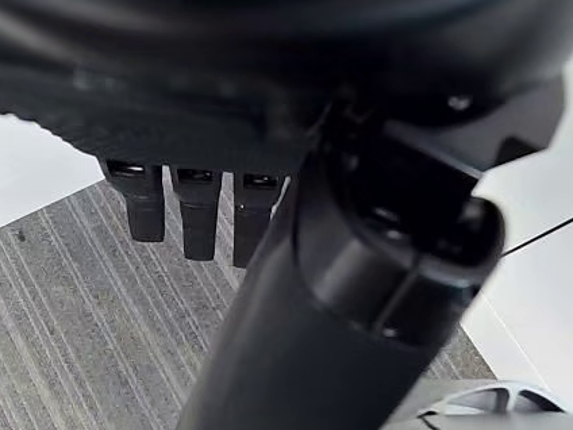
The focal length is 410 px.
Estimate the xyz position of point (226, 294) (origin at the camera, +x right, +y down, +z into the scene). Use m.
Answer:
(-0.092, 0.120, 0.603)

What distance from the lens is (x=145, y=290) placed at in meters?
0.59

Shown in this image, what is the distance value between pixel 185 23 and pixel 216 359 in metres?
0.05

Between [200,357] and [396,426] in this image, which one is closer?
[396,426]

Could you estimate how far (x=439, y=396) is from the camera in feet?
0.38

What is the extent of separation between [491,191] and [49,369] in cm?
62.0

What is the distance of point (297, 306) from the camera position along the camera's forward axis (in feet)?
0.17

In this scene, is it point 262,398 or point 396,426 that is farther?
point 396,426

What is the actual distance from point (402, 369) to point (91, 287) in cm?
61.5

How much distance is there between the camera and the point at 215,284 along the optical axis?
607 mm

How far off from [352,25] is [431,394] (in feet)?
0.33

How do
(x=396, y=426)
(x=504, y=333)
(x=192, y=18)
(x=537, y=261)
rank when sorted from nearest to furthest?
(x=192, y=18) < (x=396, y=426) < (x=537, y=261) < (x=504, y=333)

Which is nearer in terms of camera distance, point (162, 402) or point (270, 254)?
point (270, 254)

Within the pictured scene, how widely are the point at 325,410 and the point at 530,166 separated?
0.46 meters

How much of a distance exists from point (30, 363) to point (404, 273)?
63.7cm

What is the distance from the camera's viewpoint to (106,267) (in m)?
0.59

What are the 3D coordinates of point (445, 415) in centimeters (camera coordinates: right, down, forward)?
(4.1, 5.2, 10.2)

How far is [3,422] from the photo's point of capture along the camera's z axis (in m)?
0.50

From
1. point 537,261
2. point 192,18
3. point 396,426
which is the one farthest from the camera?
point 537,261

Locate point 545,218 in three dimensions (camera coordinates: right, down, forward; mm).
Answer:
(276, 6, 458)

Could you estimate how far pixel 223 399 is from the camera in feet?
0.20

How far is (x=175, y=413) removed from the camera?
1.745ft

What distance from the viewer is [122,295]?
58.2cm
